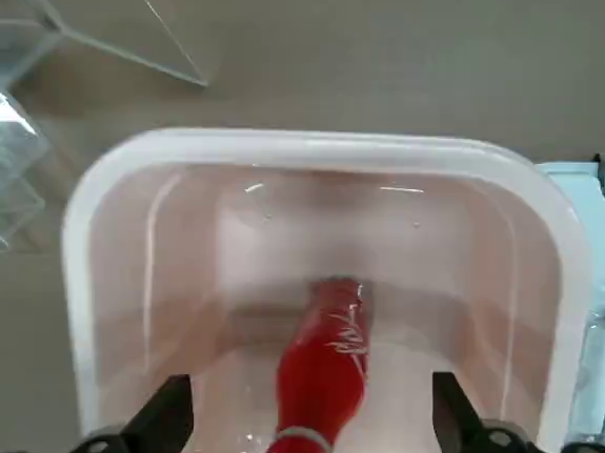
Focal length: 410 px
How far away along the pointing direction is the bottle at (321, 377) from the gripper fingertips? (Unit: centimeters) That'd be 4.5cm.
